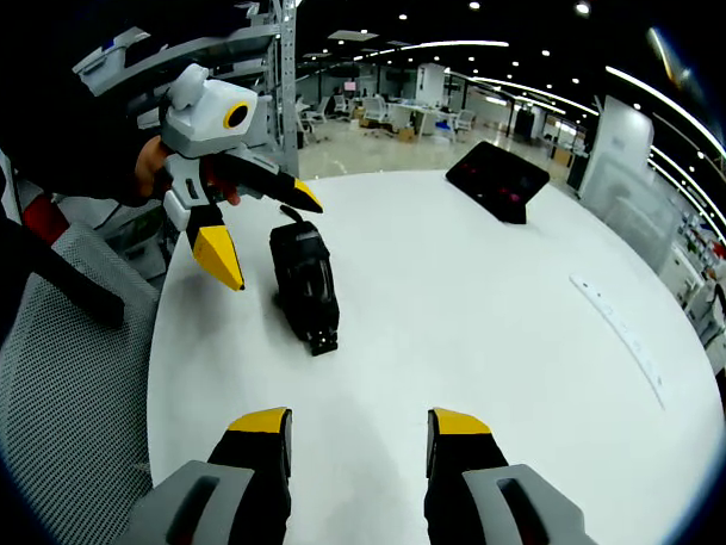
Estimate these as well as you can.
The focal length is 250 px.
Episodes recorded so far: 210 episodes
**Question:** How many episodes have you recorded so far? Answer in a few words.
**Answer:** 210 episodes

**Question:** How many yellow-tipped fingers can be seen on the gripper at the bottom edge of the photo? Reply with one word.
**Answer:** Two

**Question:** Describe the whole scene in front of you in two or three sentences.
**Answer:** A white table fills most of the view, with a black device lying on it, a dark tablet-like object farther back and a long thin white strip on the right. On the left, a hand holds a grey and white gripper with yellow-tipped fingers near the black device. Behind the table is a large open office with chairs, desks and bright ceiling lights.

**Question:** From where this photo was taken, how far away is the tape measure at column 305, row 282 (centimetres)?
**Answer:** 20

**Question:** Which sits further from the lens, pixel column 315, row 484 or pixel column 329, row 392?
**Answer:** pixel column 329, row 392

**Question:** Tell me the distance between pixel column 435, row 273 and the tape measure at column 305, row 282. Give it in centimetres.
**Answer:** 17

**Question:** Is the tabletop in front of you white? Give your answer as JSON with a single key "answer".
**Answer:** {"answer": "yes"}

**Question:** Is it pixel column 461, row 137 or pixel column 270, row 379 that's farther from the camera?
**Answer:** pixel column 461, row 137

